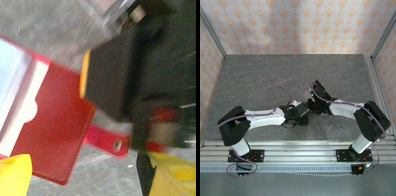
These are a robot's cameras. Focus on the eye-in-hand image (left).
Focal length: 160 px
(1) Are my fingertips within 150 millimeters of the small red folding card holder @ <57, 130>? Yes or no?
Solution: yes
